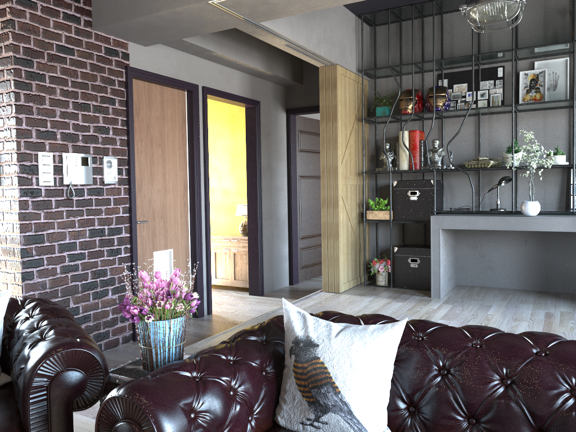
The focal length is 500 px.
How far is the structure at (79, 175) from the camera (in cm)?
410.1
